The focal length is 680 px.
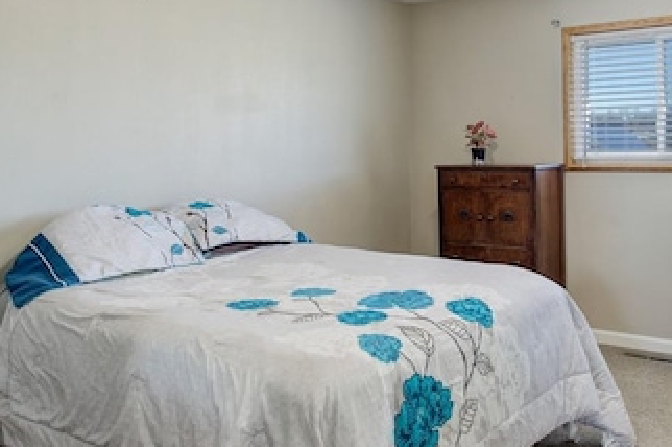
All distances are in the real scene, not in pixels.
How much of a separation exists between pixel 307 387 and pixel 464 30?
3.62 meters

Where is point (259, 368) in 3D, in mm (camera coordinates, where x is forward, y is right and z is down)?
(1934, -194, 384)

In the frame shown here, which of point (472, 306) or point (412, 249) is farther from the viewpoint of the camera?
point (412, 249)

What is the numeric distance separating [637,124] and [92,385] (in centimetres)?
333

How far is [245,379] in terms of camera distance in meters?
1.93

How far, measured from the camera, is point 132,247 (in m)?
3.08

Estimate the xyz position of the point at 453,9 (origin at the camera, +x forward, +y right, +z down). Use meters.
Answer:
(4.83, 0.87, -1.58)

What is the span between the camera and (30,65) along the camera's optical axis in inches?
127

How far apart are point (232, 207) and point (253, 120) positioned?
68 cm

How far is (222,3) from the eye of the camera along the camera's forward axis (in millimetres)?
3885

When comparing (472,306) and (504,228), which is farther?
(504,228)

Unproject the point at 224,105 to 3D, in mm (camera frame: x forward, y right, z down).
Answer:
(3954, -621, -681)

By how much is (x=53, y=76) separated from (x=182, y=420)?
193 centimetres

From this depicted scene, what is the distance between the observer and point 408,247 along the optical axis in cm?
524

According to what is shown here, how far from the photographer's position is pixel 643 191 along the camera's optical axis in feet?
13.2

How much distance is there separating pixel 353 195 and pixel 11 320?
7.85ft

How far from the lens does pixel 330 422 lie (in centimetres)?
180

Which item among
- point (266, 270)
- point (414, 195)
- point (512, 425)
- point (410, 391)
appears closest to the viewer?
point (410, 391)

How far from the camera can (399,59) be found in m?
5.04

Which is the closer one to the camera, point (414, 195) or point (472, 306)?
point (472, 306)

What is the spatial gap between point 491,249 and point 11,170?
263 cm

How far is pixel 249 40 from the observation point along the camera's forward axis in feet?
13.2

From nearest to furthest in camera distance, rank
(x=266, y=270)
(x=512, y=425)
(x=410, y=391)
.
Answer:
(x=410, y=391) < (x=512, y=425) < (x=266, y=270)
